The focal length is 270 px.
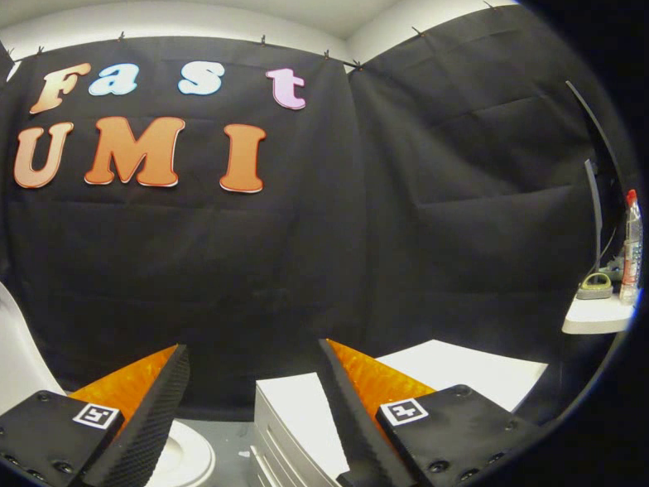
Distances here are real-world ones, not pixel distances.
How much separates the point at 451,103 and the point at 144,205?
1568 mm

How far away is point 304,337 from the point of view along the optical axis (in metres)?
1.241

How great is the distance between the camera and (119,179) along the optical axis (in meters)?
0.867

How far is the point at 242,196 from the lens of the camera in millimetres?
1121

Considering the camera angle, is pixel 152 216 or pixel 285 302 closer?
pixel 152 216

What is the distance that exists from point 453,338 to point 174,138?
1.648 meters

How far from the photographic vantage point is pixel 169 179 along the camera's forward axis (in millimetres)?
970

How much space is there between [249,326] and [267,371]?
302mm

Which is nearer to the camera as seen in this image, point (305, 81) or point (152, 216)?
point (152, 216)

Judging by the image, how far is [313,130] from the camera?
50.76 inches

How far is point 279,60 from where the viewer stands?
4.006ft

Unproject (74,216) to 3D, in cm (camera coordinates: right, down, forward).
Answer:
(-107.1, -12.7, 77.2)

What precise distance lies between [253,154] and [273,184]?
188 mm

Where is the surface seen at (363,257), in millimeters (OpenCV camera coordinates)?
(208, 81, 1388)

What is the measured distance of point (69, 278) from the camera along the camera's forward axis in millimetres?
764

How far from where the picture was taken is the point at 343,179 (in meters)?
1.349
